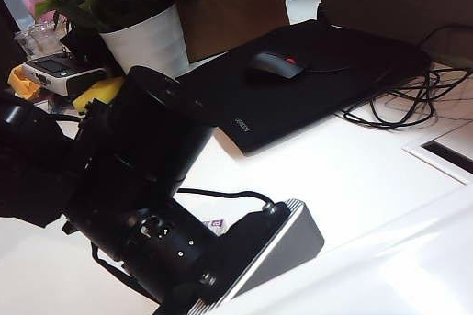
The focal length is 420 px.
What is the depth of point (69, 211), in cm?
25.9
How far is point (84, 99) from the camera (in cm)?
88.0
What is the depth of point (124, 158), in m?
0.238
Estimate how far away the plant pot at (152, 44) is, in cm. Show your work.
Real size: about 13.6 cm
Edges: (118, 63), (182, 37)
Size in the image = sqrt((182 - 118)^2 + (63 - 37)^2) = 69 px
Depth = focal length * real size / size in the image = 420 * 13.6 / 69 = 82.8 cm
